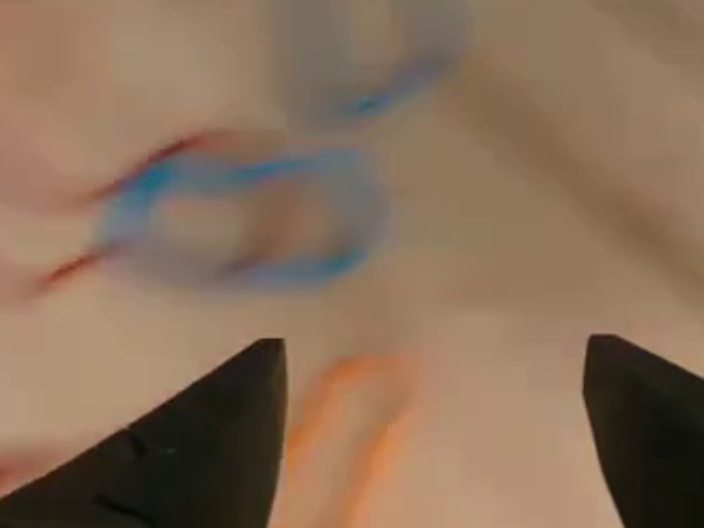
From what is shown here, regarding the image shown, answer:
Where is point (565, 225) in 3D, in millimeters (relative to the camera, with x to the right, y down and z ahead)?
(55, -10, 180)

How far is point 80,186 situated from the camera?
0.677 feet

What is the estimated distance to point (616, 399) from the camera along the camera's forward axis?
0.309 feet

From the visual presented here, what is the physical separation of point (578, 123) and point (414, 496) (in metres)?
0.112

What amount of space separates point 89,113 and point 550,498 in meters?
0.169

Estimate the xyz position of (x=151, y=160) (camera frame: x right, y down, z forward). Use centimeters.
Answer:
(-5.6, -2.9, 20.0)

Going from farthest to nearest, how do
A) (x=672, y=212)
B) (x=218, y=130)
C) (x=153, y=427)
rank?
(x=218, y=130) → (x=672, y=212) → (x=153, y=427)

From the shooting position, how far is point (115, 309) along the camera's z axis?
0.690 ft

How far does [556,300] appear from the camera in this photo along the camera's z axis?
0.183m

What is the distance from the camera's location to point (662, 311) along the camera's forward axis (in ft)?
0.584

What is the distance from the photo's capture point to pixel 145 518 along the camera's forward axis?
58 millimetres

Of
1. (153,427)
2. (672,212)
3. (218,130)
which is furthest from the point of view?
(218,130)

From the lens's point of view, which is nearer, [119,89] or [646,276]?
[646,276]

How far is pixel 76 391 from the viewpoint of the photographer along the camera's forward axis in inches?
8.57

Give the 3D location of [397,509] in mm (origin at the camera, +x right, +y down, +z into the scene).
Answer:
(13, 71, 202)

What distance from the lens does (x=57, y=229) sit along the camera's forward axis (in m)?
0.210

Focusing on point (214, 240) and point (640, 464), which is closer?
point (640, 464)

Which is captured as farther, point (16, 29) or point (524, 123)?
point (16, 29)

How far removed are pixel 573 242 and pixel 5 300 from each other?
16.8 cm

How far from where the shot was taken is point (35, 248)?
8.37 inches

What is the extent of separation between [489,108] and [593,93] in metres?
0.026

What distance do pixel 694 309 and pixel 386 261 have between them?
0.081m

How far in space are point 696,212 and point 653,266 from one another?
0.056 feet
